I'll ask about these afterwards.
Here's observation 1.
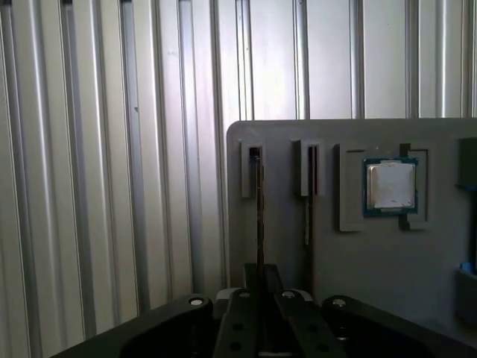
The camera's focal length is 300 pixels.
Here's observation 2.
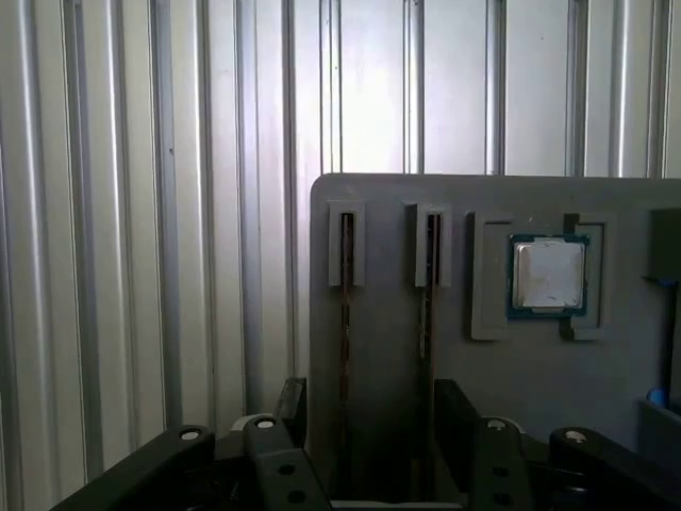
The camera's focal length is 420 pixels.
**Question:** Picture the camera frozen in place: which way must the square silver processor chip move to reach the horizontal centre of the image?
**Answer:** Left

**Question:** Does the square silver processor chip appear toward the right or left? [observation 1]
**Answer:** Right

